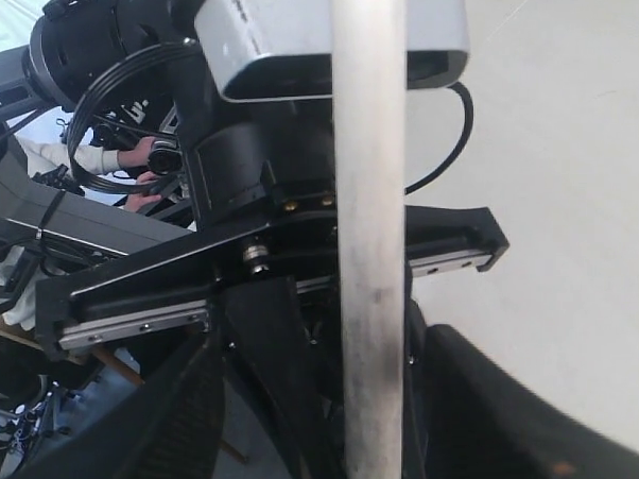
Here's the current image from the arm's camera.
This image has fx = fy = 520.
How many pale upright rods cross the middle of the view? There is one pale rod.
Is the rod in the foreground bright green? No, it's pale whitish.
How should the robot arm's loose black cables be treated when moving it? Move the arm slowly and keep the cables clear of the joints so they don't snag or get pulled.
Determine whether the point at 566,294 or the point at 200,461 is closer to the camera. the point at 200,461
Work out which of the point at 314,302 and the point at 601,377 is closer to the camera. the point at 314,302
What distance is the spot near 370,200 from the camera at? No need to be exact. 4 inches
